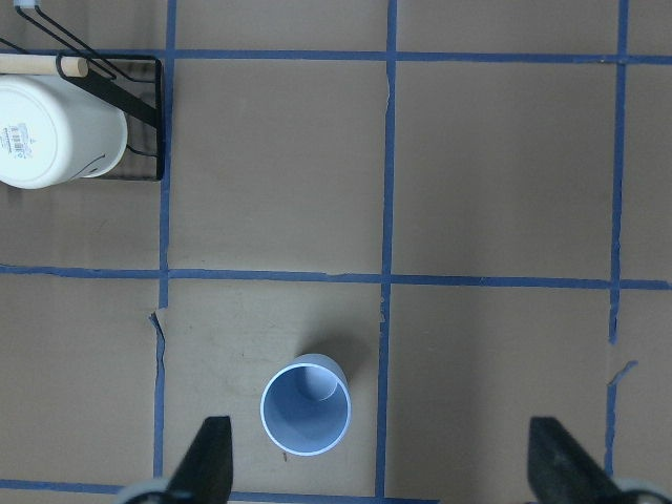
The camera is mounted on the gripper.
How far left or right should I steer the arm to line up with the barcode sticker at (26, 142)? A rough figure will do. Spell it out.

Left: twenty-six centimetres.

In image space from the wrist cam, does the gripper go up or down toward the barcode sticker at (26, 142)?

Up.

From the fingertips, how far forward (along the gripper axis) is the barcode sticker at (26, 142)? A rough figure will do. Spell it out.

Twenty-three centimetres.

